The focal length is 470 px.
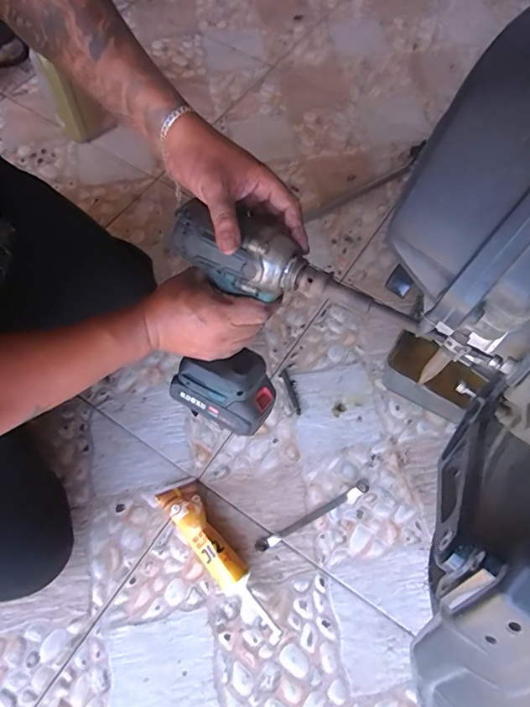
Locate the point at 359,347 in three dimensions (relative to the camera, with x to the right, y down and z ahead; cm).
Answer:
(15.0, -1.0, 74.5)

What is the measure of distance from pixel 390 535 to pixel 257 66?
3.155 ft

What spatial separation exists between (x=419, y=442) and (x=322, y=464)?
14.5 cm

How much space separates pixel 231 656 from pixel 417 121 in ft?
3.25

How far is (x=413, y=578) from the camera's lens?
60.3cm

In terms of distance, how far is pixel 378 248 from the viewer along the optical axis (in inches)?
32.18

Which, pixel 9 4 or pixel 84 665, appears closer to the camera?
pixel 9 4

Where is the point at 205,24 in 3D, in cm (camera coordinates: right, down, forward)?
(-13.9, -76.0, 108.6)

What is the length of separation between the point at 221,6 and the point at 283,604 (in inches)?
49.90

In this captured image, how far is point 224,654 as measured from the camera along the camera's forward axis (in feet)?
1.85

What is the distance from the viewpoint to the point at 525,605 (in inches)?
8.65

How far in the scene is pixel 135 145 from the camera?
3.056 feet

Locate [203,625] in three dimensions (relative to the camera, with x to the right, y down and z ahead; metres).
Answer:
(-0.076, 0.333, 0.575)

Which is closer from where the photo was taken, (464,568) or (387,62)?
(464,568)

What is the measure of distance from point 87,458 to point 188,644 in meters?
0.27

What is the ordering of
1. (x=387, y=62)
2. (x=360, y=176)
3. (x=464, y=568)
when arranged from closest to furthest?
(x=464, y=568) → (x=360, y=176) → (x=387, y=62)

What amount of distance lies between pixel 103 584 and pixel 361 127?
93.2 cm

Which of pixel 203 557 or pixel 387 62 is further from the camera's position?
pixel 387 62

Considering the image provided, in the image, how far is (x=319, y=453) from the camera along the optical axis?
2.202ft

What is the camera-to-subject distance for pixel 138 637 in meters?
0.57

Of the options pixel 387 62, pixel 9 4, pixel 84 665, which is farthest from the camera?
pixel 387 62

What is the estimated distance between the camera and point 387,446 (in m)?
0.68

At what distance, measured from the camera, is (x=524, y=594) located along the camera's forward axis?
22.0 centimetres
